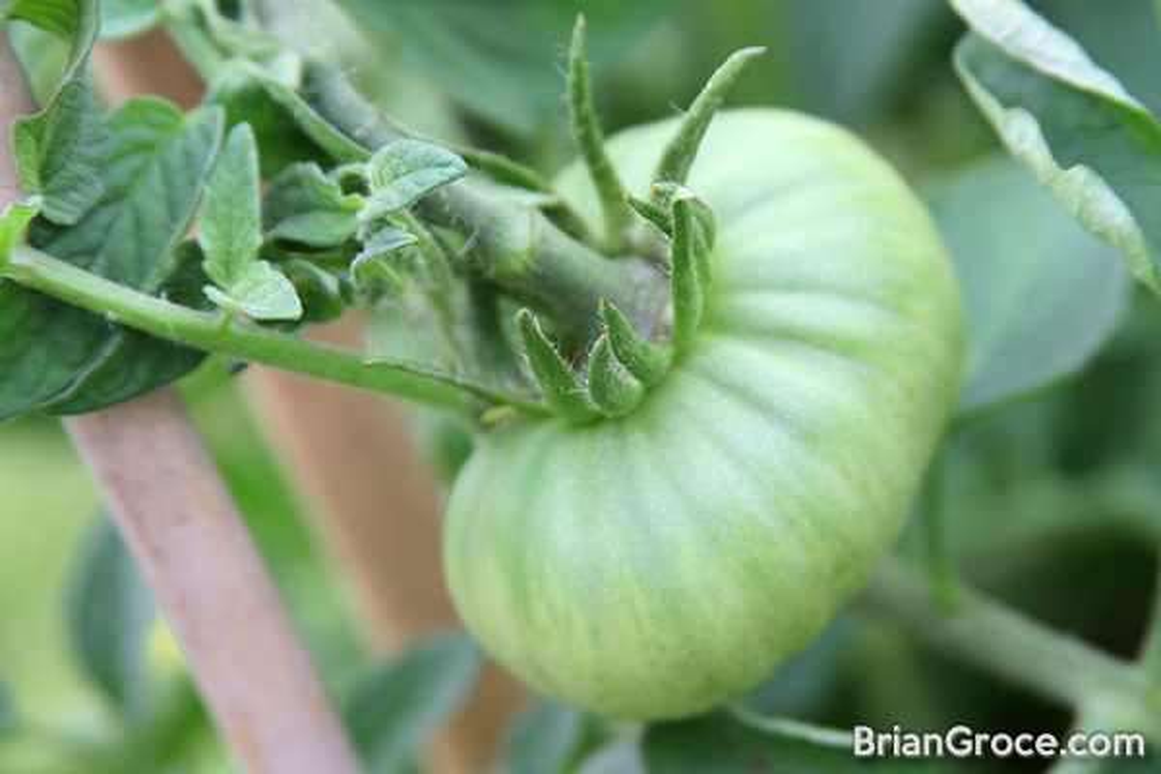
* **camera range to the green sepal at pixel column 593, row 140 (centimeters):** 22.3
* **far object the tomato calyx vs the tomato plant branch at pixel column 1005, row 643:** tomato plant branch
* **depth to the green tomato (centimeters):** 22.0
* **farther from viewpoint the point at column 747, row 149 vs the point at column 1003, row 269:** point at column 1003, row 269
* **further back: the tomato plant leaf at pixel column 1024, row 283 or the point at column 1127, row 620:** point at column 1127, row 620
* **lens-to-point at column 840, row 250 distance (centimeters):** 22.9
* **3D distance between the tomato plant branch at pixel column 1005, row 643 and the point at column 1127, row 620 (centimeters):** 10.8
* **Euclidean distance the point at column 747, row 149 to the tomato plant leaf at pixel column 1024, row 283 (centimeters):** 8.0
